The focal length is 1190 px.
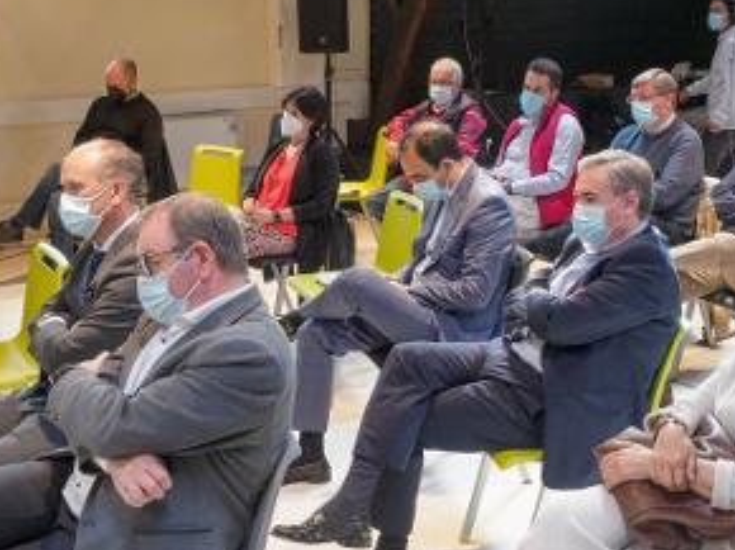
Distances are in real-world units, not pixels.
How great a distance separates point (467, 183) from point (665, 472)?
1693 mm

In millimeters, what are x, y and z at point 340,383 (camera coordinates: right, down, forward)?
(-110, 448, 4912)

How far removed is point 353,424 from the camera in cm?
446

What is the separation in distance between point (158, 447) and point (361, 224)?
613 cm

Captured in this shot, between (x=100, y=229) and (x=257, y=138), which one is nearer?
(x=100, y=229)

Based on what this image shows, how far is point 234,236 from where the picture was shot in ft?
7.40

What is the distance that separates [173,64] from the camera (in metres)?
8.49

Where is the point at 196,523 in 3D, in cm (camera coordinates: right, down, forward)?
(-30, 43, 208)

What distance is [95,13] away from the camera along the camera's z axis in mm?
8096

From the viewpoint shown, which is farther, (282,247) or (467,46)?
(467,46)

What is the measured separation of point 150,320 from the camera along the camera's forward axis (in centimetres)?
253

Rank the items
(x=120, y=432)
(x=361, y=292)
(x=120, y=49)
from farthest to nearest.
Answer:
(x=120, y=49)
(x=361, y=292)
(x=120, y=432)

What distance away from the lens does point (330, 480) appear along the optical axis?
12.8 feet

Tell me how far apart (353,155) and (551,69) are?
374 centimetres

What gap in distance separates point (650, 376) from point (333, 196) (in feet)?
7.36

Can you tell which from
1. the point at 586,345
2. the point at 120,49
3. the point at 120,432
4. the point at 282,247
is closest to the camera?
the point at 120,432

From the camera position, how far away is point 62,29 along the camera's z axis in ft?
26.2

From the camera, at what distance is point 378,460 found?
10.3 feet

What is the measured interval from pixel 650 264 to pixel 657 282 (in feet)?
0.15

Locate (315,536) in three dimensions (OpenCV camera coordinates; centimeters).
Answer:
(-14, 71, 326)

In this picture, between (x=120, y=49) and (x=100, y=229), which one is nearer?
(x=100, y=229)

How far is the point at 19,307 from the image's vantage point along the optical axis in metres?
6.03

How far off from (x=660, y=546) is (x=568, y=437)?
0.79m
